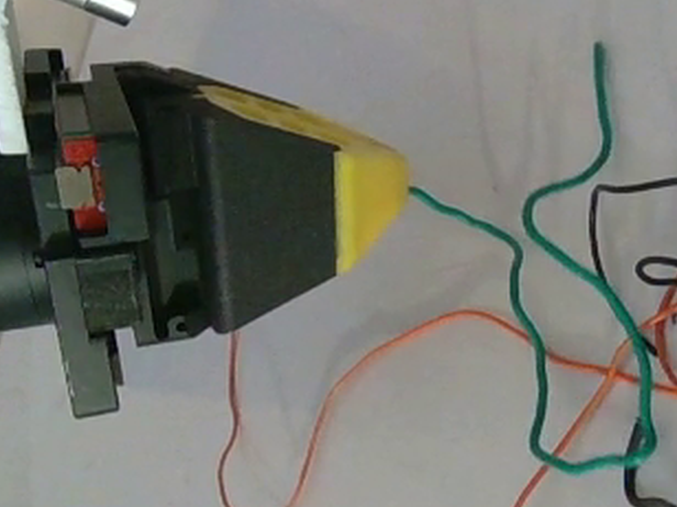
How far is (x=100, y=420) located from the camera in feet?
1.631

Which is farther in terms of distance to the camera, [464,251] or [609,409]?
[464,251]

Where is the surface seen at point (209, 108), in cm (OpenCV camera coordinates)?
(-3.0, -3.5, 21.6)

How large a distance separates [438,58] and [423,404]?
13.1 cm

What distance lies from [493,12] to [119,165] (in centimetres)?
16.5

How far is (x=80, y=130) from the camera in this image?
0.199m

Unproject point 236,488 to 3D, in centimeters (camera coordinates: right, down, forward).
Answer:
(-4.2, 9.8, 36.5)

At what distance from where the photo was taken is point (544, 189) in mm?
264

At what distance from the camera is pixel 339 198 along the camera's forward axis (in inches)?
9.05

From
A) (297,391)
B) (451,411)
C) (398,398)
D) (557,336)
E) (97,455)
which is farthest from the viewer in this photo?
(97,455)

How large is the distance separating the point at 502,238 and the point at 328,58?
0.505ft

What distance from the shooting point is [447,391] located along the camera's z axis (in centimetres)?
27.7

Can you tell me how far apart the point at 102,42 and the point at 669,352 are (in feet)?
1.778

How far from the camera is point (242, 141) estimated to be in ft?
0.697

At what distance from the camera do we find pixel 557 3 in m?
0.280

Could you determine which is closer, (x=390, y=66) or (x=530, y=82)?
(x=530, y=82)

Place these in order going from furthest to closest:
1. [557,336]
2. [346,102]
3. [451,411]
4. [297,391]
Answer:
[346,102] > [297,391] > [451,411] > [557,336]

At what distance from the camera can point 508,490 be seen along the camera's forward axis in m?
0.245

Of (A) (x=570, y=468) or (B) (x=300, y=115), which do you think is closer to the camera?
(A) (x=570, y=468)

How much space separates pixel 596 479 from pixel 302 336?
0.158m

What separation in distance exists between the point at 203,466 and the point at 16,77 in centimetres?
23.0

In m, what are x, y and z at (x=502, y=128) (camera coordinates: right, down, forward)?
(0.055, -0.042, 0.287)

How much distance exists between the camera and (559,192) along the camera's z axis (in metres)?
0.259
